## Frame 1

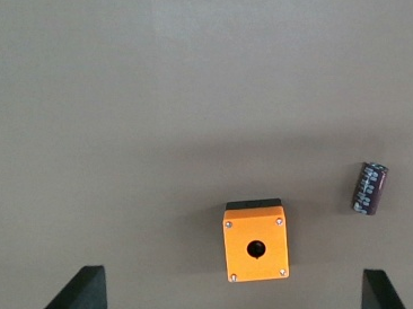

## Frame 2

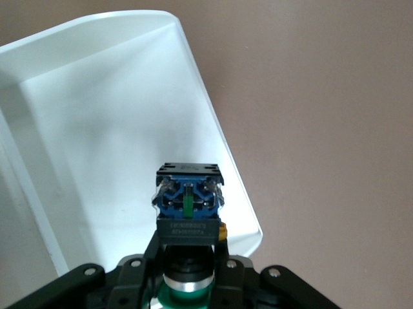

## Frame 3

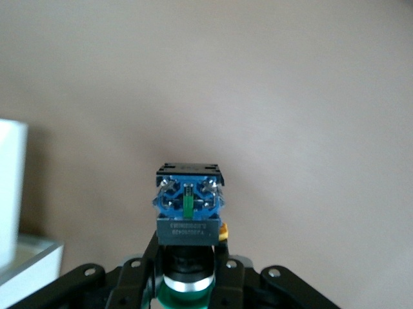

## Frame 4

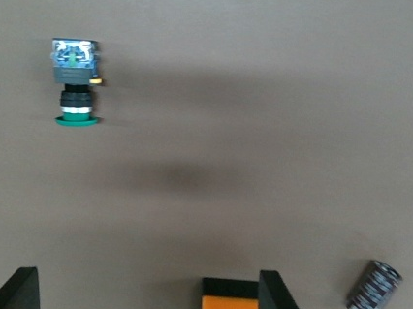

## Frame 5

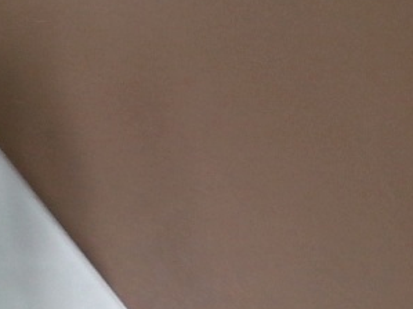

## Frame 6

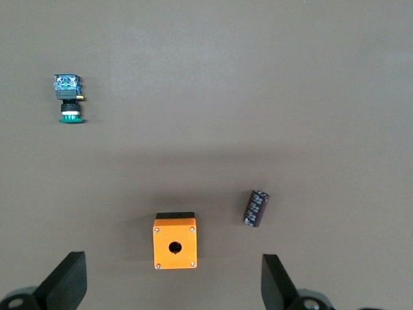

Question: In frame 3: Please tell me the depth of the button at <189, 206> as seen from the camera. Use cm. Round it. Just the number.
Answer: 12

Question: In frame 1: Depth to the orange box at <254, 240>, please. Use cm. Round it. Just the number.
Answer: 52

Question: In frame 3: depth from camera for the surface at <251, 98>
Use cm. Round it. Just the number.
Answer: 34

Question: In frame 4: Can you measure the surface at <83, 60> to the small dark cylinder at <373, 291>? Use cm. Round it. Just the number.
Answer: 37

